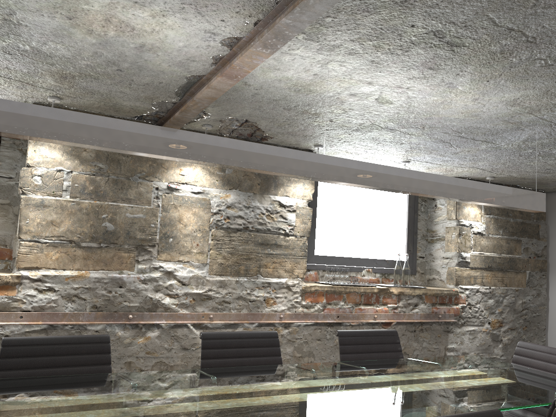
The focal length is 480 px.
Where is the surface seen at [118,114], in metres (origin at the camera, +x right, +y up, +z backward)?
(-1.06, 0.63, -3.20)

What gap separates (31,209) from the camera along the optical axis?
2983 millimetres

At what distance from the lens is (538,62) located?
2028 millimetres

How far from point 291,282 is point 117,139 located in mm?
2268

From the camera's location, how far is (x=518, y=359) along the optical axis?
2.98 meters

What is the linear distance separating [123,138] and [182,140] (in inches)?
8.7

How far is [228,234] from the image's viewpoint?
140 inches

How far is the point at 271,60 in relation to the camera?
7.13 ft

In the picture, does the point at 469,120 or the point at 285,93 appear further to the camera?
the point at 469,120

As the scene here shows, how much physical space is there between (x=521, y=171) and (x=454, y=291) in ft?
4.04

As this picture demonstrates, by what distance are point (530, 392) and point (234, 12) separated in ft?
7.01

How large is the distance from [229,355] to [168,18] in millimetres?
1746

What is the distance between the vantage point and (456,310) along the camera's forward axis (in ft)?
14.8

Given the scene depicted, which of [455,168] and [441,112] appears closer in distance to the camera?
[441,112]

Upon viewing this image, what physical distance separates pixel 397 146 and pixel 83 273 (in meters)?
2.38

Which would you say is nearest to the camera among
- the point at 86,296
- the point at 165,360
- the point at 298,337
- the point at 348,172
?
the point at 348,172

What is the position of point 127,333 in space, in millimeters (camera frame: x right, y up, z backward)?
(-999, -827, -3194)

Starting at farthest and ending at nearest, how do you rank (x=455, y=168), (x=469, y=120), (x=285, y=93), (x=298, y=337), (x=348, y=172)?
(x=455, y=168) > (x=298, y=337) > (x=469, y=120) > (x=285, y=93) > (x=348, y=172)

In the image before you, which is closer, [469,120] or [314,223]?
[469,120]

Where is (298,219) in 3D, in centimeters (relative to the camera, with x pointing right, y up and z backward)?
(17, -8, -381)

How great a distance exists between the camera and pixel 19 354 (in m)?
2.17

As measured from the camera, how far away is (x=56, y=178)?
306cm

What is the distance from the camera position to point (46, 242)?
9.89 feet
